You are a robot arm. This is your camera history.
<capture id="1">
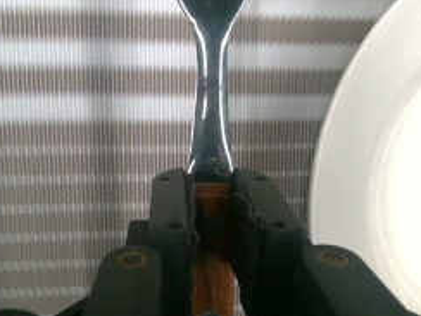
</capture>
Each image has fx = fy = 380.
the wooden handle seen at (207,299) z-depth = 9 centimetres
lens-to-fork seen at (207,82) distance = 10 centimetres
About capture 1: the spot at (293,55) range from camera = 18 centimetres
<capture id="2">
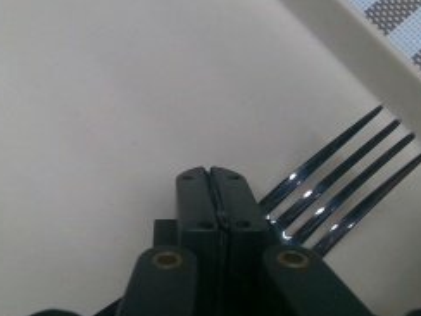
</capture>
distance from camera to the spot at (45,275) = 11 centimetres
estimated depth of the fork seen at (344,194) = 12 centimetres
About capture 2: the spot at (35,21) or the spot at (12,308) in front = the spot at (12,308)
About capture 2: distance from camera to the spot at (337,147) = 12 centimetres
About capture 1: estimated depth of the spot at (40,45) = 15 centimetres
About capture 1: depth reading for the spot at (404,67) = 15 centimetres
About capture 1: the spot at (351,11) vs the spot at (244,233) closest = the spot at (244,233)
